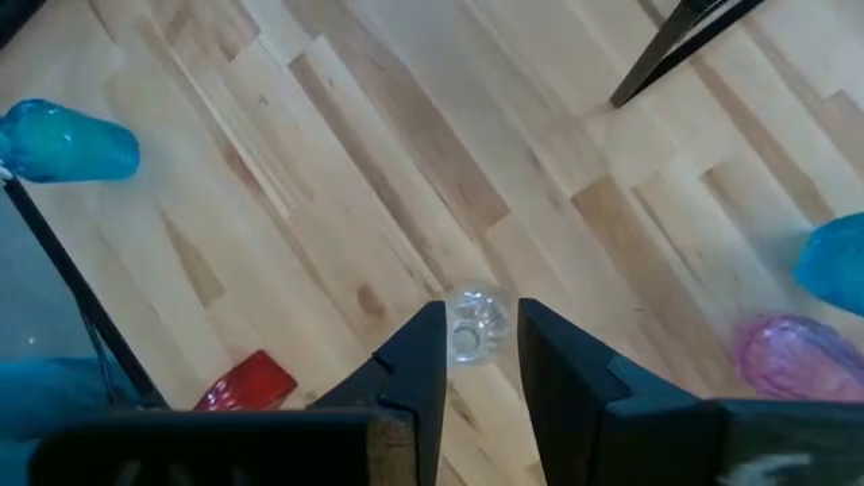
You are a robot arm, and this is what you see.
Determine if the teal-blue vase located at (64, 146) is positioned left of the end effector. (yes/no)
yes
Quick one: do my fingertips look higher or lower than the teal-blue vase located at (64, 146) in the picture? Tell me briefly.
In the picture, the fingertips appear lower than the teal-blue vase located at (64, 146).
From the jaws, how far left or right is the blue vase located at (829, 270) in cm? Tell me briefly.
Something like 24.4 centimeters to the right.
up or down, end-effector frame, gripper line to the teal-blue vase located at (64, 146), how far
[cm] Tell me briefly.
Around 0.4 centimeters up, I think.
